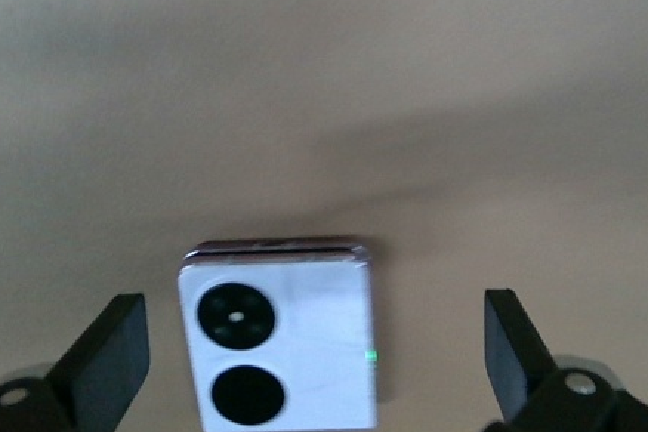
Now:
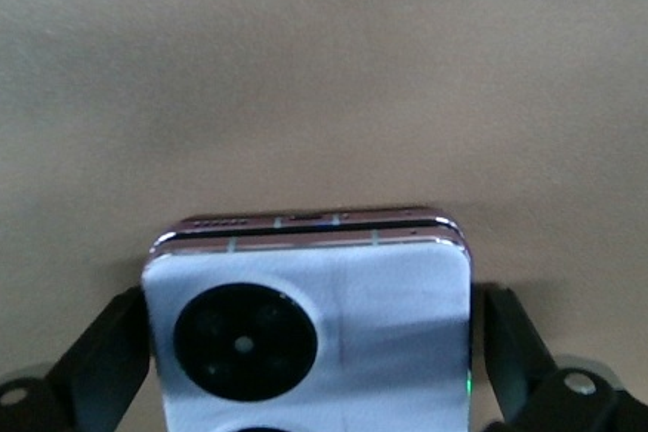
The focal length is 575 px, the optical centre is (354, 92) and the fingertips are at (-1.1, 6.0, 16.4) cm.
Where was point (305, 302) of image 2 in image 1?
[270, 293]
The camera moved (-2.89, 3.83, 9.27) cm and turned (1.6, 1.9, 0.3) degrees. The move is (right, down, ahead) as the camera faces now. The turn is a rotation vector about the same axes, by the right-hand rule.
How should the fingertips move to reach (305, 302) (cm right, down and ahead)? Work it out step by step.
Same point in image 1: (270, 293)
Lens distortion: small
Without the rotation = (270, 293) rotated by (-1.6, -1.9, -0.3) degrees = (251, 313)
Parallax in x = 251 - 305 = -54 px
Pixels from centre = 251 - 354 = -103 px
Depth = (focal length * move right - pixels from centre * move ahead) / parallax = (575 * (-2.89) - (-103) * 9.27) / (-54) = (-1661.75 - (-954.81)) / (-54) = -706.94 / (-54) = 13.1 cm
Right of the camera = (x - centre x) * depth / focal length = (305 - 354) * 13.1 / 575 = -1.1 cm
Down from the camera = (y - centre y) * depth / focal length = (302 - 92) * 13.1 / 575 = 4.8 cm
From the fingertips = (right, down, depth) - fingertips = (-1.1, 4.8, 13.1) - (-1.1, 6.0, 16.4) = (0.0, -1.2, -3.3) cm
Would the fingertips close on that exact spot? maybe
